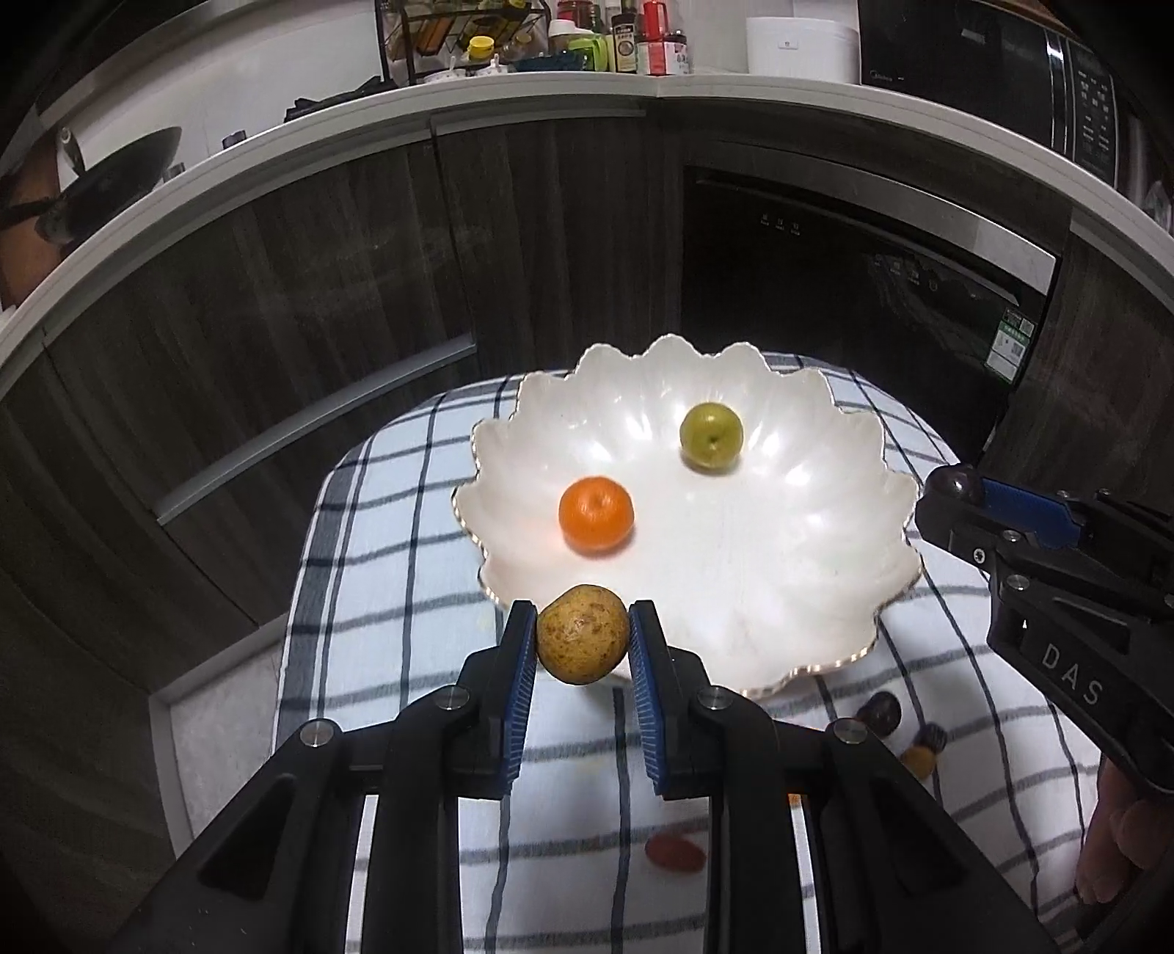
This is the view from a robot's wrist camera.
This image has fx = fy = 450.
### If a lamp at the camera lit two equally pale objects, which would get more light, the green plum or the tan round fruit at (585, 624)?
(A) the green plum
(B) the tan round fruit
(B)

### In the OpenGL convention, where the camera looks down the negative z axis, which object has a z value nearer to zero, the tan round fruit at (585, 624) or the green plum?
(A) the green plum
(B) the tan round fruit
(B)

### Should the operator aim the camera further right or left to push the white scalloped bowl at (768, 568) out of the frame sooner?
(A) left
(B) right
(A)

